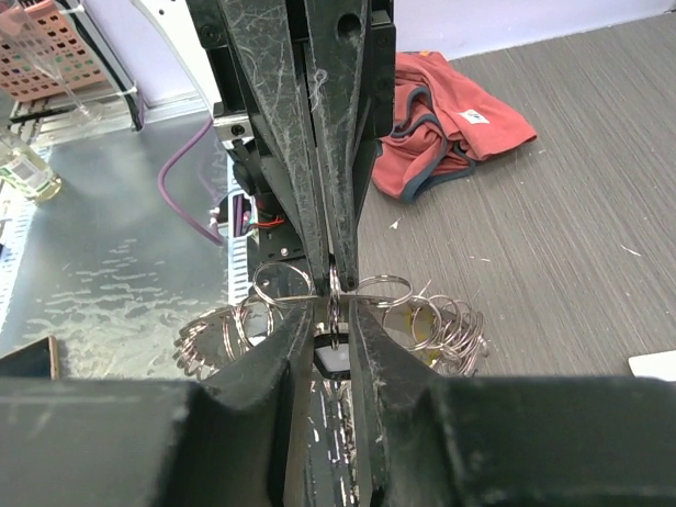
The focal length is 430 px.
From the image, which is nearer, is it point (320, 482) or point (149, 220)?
point (320, 482)

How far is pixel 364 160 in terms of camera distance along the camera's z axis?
0.185m

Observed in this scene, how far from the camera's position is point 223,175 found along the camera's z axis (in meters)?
0.690

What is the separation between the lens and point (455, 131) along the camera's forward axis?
0.583 m

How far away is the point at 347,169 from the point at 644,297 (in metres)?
0.507

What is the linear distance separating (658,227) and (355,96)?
0.565m

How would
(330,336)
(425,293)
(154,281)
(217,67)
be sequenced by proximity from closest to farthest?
(330,336) → (217,67) → (425,293) → (154,281)

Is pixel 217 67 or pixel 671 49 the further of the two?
pixel 671 49

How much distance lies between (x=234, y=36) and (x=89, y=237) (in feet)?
2.107

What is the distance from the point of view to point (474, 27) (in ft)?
2.516

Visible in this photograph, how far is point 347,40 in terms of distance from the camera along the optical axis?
0.133m

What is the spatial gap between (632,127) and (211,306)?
0.650 m

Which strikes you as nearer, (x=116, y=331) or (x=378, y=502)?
(x=378, y=502)

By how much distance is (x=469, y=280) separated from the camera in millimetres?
537

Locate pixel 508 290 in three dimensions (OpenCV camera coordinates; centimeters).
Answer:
(20.8, 4.5, 52.4)

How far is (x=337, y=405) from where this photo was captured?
1.582 feet

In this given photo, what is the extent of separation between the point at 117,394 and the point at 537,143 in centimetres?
69.8

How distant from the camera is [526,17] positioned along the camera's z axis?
29.98 inches

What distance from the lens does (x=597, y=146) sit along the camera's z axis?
61.5 cm

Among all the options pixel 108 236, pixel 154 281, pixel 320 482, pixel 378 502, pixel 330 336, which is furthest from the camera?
pixel 108 236

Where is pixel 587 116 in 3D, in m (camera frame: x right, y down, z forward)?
(0.375, -0.205, 0.646)

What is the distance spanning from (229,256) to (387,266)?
22.2 cm

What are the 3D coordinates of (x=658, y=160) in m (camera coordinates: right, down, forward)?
(0.440, -0.127, 0.588)
